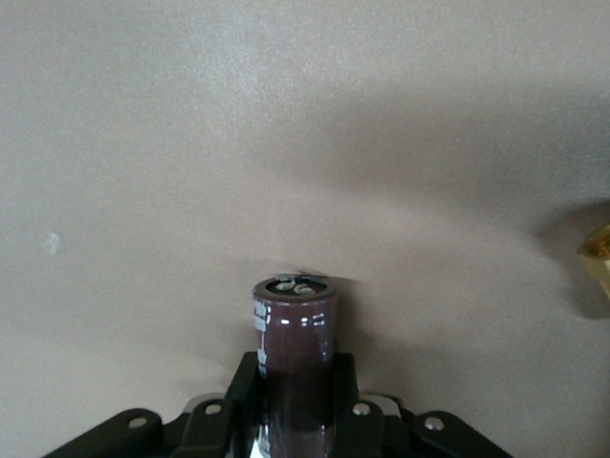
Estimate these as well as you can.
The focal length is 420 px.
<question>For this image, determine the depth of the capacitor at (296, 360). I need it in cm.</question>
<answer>13.8</answer>
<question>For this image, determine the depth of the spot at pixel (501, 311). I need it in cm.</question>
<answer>14.4</answer>
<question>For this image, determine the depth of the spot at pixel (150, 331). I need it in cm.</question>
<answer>18.1</answer>
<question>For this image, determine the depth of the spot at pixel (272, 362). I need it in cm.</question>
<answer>14.1</answer>
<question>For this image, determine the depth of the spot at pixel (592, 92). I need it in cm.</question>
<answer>12.1</answer>
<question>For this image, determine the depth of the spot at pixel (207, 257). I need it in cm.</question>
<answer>16.6</answer>
